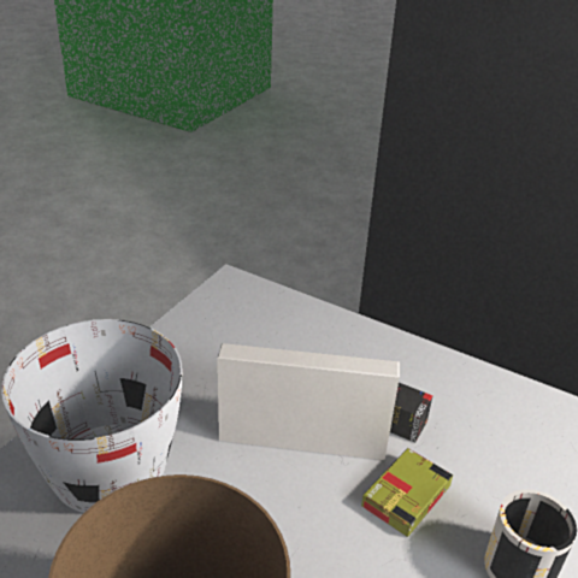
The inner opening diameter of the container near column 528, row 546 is 3.5 cm.
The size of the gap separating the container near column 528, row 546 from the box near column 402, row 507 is 3.9 cm.
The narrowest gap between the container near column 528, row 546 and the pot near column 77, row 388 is 18.8 cm.
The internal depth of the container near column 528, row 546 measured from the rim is 3.9 cm.
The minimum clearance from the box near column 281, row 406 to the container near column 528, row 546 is 8.2 cm.
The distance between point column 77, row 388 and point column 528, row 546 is 28.7 cm.
